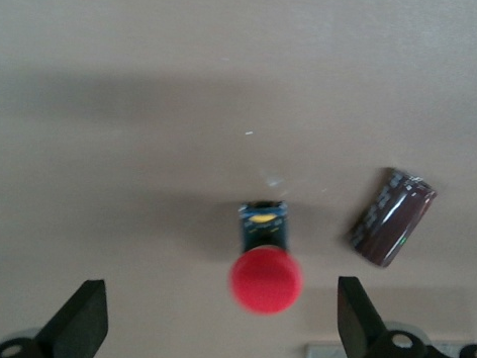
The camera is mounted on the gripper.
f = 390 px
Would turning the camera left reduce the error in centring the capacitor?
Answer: no
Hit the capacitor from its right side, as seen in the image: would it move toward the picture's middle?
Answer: yes
